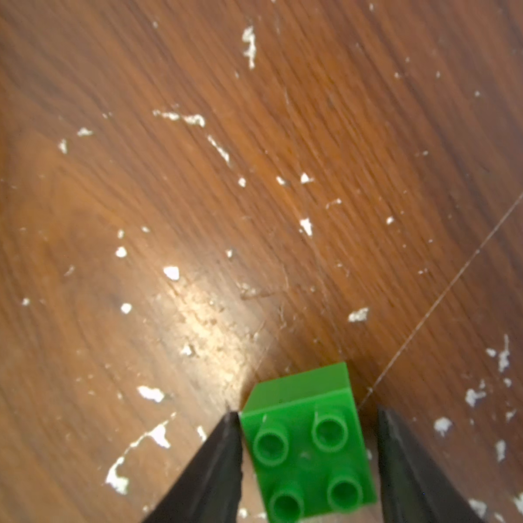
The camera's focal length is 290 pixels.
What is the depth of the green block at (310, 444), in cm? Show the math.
Actual span ~ 3.0 cm
Endpoints: (253, 458), (362, 433)
Span in the image = sqrt((362 - 253)**2 + (458 - 433)**2) = 112 px
Depth = focal length * actual span / span in the image = 290 * 3.0 / 112 = 7.8 cm
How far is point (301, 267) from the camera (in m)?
0.10
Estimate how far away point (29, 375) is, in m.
0.10
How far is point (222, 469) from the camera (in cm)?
8.1
